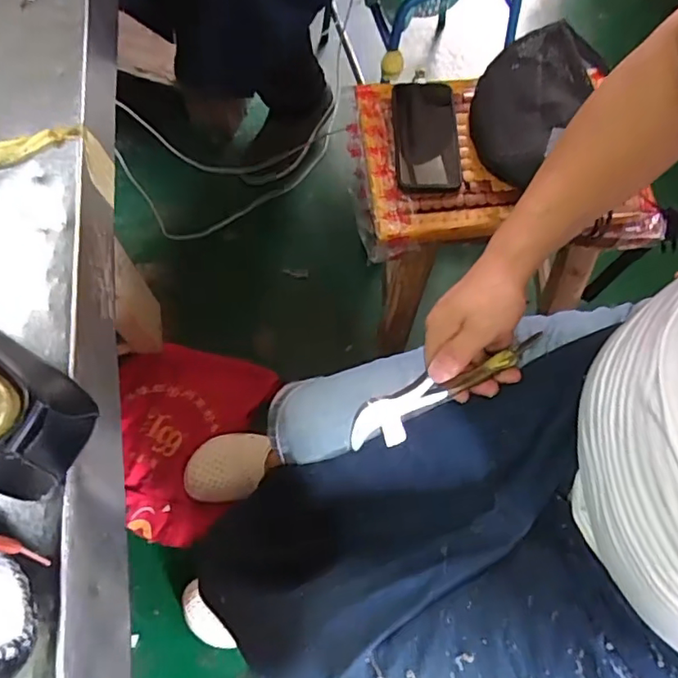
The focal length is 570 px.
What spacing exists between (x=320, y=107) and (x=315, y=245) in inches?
11.07

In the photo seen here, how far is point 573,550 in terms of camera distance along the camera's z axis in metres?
0.473

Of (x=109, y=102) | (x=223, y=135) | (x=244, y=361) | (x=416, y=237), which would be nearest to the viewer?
(x=416, y=237)

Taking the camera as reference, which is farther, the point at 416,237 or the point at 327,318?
the point at 327,318

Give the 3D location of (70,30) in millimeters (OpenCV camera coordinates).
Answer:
(-213, -244, 452)

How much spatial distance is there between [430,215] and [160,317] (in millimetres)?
557

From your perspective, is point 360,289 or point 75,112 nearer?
point 75,112

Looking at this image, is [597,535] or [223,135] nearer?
[597,535]

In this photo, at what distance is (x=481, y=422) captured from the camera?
0.499m

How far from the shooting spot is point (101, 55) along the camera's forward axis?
79.2 cm

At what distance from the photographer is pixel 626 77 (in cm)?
43.0

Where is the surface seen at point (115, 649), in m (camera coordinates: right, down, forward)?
(-0.125, 0.173, 0.320)

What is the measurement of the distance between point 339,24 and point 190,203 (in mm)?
490

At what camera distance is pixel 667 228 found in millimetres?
682

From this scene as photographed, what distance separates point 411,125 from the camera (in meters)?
1.090

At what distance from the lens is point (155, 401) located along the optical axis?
1.008m

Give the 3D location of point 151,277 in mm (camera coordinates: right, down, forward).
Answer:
(-353, -115, 1077)

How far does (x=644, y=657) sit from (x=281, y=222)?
907 millimetres

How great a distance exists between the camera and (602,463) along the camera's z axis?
0.410 metres

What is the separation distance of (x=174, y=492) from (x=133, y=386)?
20.3cm

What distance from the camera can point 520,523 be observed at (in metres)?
0.489

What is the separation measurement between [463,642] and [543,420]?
0.627 feet

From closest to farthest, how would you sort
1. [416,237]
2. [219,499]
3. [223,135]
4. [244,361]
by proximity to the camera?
[416,237]
[219,499]
[244,361]
[223,135]
